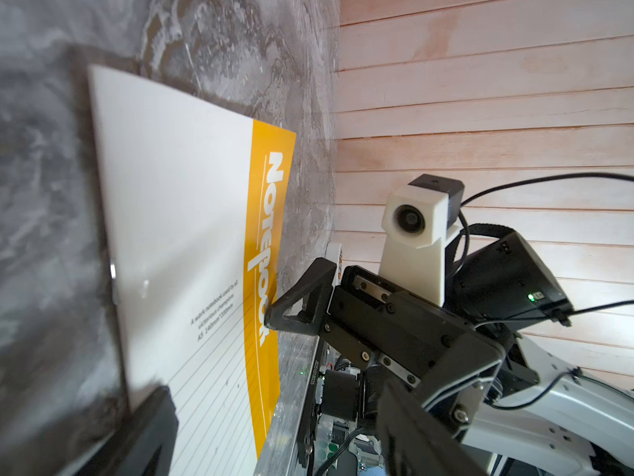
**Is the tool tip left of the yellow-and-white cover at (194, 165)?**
No

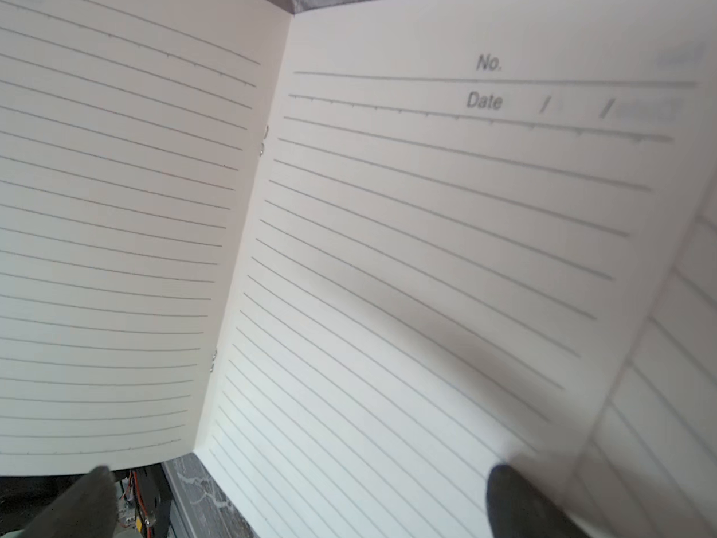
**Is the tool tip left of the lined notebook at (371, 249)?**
Yes

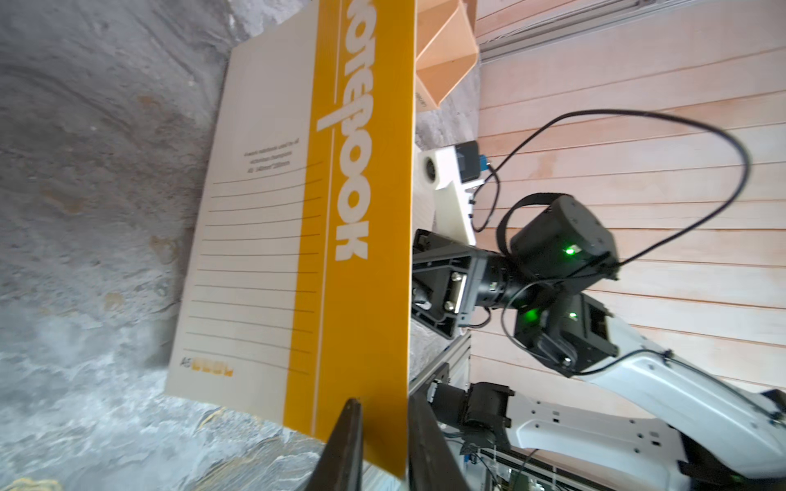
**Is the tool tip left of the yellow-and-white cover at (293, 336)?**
No

